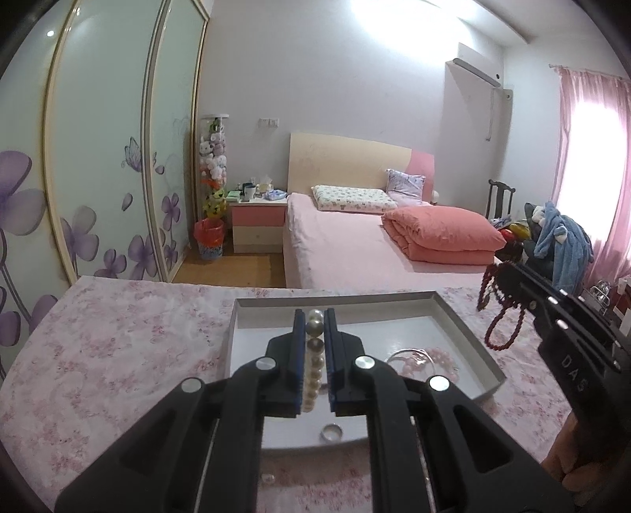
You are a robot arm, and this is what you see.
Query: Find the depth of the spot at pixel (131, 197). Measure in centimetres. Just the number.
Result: 101.3
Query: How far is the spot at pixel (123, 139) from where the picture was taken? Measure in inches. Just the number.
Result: 32.8
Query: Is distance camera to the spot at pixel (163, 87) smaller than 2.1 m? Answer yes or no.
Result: Yes.
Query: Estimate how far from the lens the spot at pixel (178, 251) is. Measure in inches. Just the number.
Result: 67.7
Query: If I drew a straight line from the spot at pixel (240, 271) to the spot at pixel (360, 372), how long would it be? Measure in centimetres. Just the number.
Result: 182.4
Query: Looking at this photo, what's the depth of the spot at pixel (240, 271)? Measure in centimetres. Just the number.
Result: 180.0
